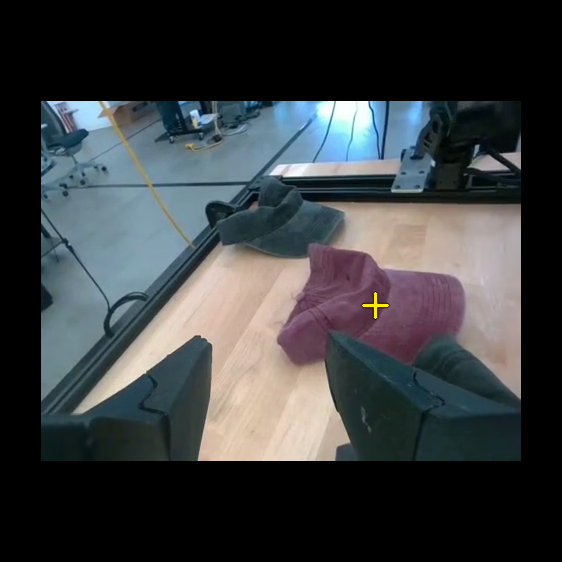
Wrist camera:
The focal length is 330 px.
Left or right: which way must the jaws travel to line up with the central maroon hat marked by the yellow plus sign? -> Right!
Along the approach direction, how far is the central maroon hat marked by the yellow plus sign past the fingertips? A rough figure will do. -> About 0.23 m along the axis.
